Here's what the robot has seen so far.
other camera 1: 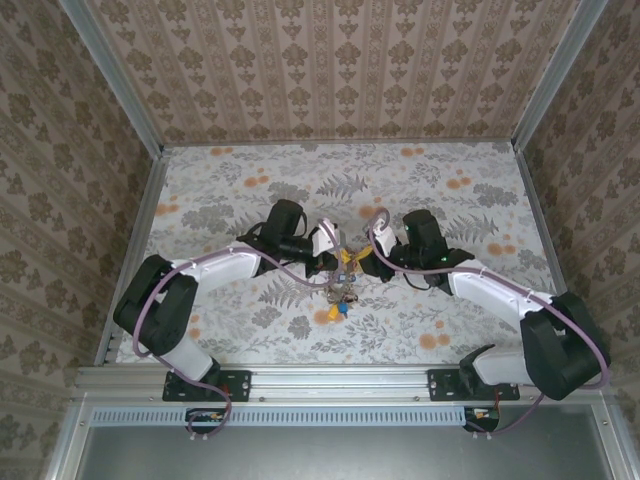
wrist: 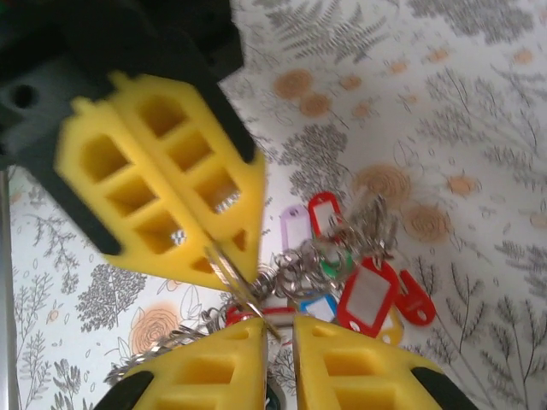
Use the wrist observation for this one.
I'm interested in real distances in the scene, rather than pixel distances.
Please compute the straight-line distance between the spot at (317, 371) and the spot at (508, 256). around 0.189 m
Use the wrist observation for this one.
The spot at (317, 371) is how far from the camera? around 0.063 m
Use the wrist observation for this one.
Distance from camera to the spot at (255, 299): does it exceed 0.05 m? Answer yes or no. yes
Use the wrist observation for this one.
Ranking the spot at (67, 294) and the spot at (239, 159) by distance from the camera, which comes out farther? the spot at (67, 294)
